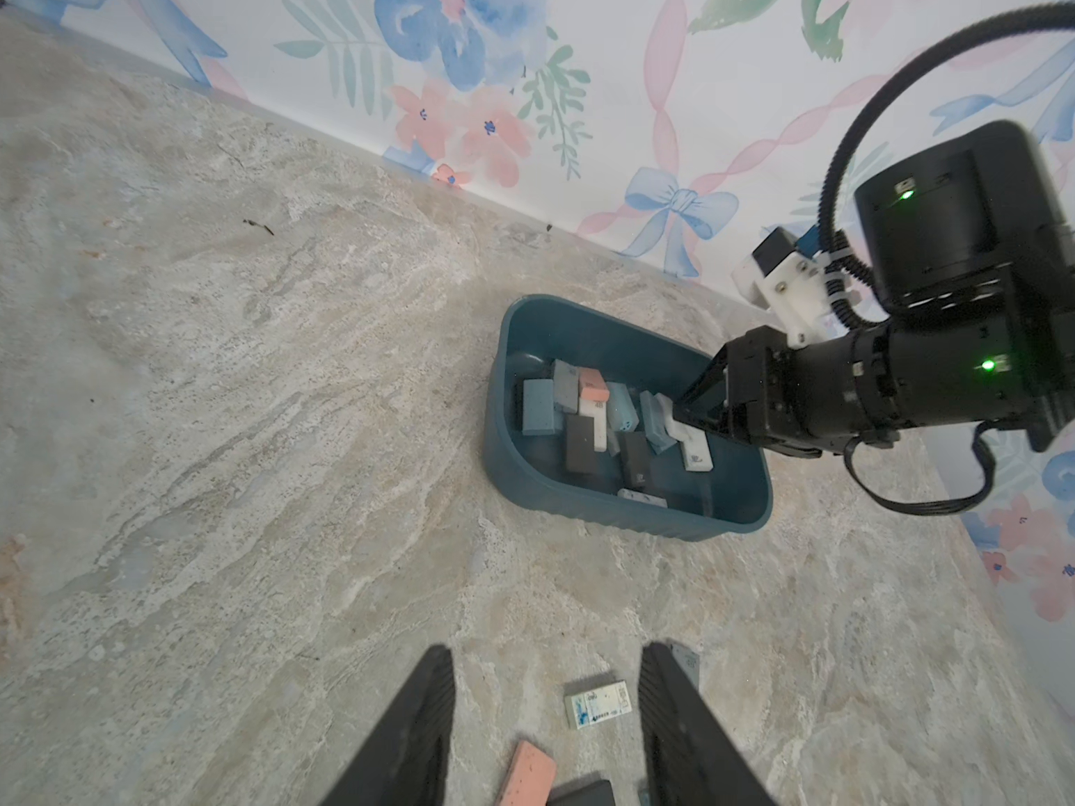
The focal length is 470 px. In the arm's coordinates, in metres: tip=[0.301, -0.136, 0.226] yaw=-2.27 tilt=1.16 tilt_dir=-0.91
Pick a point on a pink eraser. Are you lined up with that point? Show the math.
Pink eraser: pixel (527, 773)
Spot straight below the gripper: (377, 727)
Error right in the image ~ 0.085 m
Error up in the image ~ -0.019 m
Image right, in the arm's axes = (cos(yaw), sin(yaw)) = (cos(-2.27), sin(-2.27)) = (-0.644, -0.765)
Image up, in the arm's axes = (-sin(yaw), cos(yaw)) = (0.765, -0.644)
Move = error right * image right + error up * image up = 0.085 * (-0.644, -0.765) + (-0.019) * (0.765, -0.644) = (-0.069, -0.053) m
New position = tip + move = (0.301, -0.136) + (-0.069, -0.053) = (0.232, -0.189) m
Length of the move = sqrt((-0.069)**2 + (-0.053)**2) = 0.087 m
Lined up (within 0.02 m)? 0.087 >= 0.02, so no
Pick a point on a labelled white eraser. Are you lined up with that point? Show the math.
Labelled white eraser: pixel (598, 706)
Spot straight below the gripper: (377, 727)
Error right in the image ~ 0.131 m
Error up in the image ~ 0.014 m
Image right, in the arm's axes = (cos(yaw), sin(yaw)) = (cos(-2.27), sin(-2.27)) = (-0.644, -0.765)
Image up, in the arm's axes = (-sin(yaw), cos(yaw)) = (0.765, -0.644)
Move = error right * image right + error up * image up = 0.131 * (-0.644, -0.765) + 0.014 * (0.765, -0.644) = (-0.074, -0.109) m
New position = tip + move = (0.301, -0.136) + (-0.074, -0.109) = (0.227, -0.245) m
Length of the move = sqrt((-0.074)**2 + (-0.109)**2) = 0.132 m
Lined up (within 0.02 m)? 0.132 >= 0.02, so no
